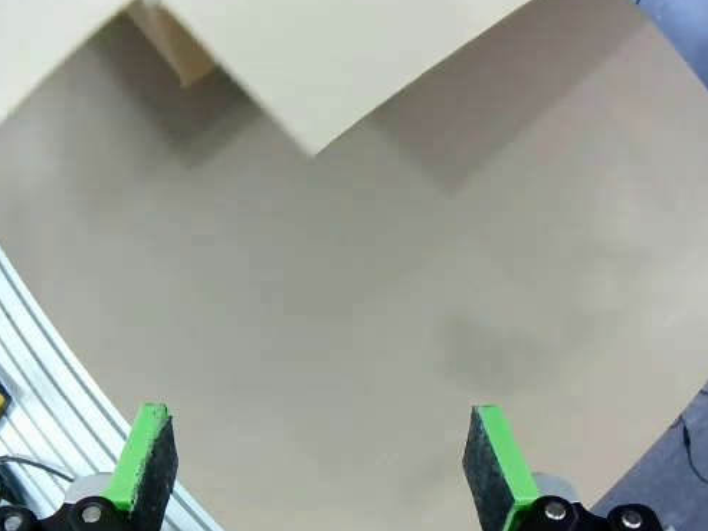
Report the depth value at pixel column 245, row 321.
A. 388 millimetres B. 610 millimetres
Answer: A
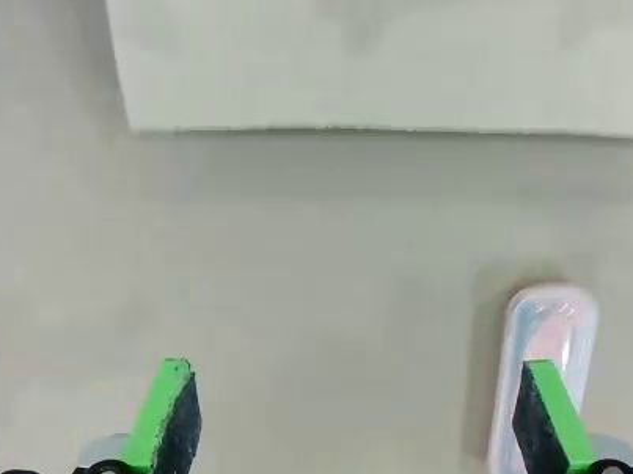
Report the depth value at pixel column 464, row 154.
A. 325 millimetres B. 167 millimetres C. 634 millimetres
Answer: A
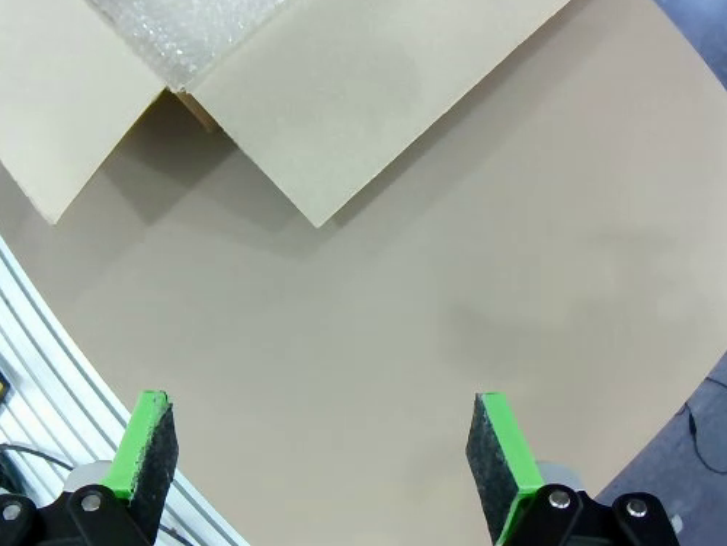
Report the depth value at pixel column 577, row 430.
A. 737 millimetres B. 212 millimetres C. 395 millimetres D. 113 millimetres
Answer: C
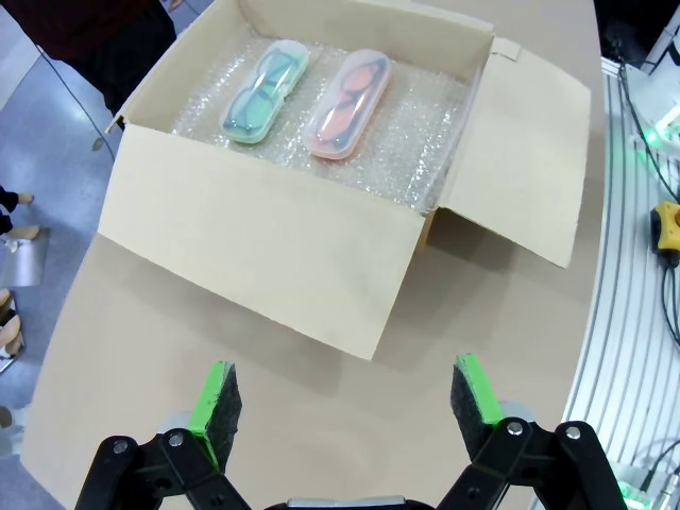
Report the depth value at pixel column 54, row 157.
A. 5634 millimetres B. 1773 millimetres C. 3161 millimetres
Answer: B
